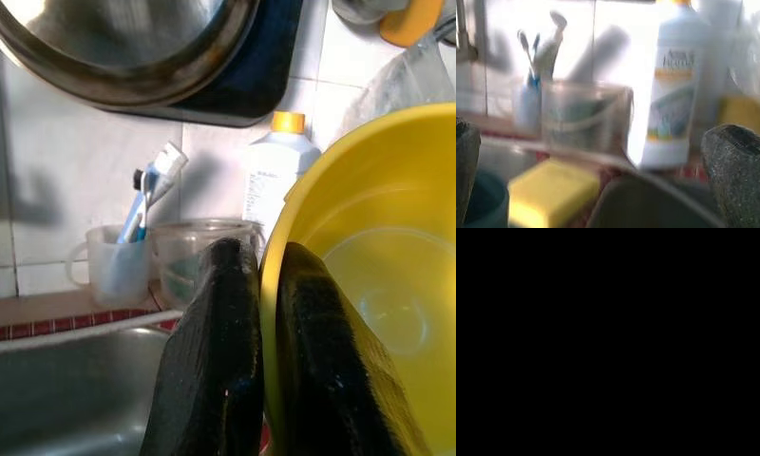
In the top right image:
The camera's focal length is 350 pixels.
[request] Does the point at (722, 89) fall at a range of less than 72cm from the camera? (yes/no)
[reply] Yes
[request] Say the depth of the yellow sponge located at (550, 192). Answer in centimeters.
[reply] 34.3cm
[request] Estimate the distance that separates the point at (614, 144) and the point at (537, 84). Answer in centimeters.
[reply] 14.1cm
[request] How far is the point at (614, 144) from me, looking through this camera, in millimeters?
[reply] 488mm
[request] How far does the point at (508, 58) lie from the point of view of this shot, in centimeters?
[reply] 56.8cm
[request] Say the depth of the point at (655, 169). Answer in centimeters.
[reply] 46.3cm
